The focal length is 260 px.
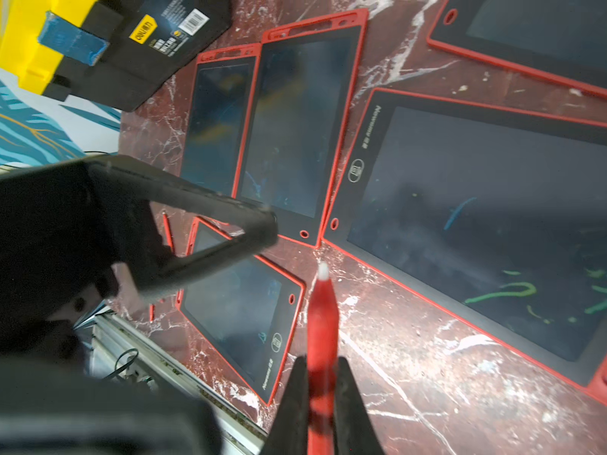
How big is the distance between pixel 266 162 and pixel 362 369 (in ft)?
0.762

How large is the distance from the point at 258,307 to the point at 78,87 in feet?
1.543

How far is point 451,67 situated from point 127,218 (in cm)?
24.0

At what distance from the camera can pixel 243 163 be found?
0.337 m

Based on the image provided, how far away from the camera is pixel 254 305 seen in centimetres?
31.7

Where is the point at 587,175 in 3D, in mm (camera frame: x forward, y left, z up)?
(145, -175, 30)

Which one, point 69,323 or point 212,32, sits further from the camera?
point 212,32

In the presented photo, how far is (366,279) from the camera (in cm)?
23.4

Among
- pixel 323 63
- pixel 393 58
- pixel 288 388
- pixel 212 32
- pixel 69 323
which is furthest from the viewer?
pixel 212 32

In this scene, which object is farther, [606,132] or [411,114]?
[411,114]

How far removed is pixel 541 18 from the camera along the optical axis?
16.0 cm

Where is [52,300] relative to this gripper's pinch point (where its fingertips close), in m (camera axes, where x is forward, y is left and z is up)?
(0.010, 0.103, 0.023)

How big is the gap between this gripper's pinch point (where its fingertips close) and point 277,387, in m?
0.235

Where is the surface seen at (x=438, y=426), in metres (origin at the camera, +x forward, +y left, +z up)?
(0.195, -0.106, -0.145)

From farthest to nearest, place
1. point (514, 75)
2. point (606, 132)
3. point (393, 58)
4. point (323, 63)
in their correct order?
point (323, 63) → point (393, 58) → point (514, 75) → point (606, 132)

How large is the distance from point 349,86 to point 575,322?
24.1 centimetres

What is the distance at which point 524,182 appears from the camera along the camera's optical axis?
0.163 meters

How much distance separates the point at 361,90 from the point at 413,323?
0.668 feet

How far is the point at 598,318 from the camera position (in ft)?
0.464

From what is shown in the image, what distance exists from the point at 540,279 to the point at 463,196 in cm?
6.9

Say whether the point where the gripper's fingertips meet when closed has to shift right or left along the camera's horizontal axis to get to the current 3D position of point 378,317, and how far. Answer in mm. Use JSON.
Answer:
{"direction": "right", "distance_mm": 60}

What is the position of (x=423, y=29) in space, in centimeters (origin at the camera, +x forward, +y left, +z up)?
(20.8, -10.2, 15.7)

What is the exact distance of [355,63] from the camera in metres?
0.243

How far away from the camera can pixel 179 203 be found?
0.116 m

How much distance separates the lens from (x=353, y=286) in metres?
0.242

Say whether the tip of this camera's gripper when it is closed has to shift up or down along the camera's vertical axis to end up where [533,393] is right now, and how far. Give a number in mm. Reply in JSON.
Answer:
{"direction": "down", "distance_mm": 54}

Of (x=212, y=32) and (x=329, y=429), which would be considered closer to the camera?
(x=329, y=429)
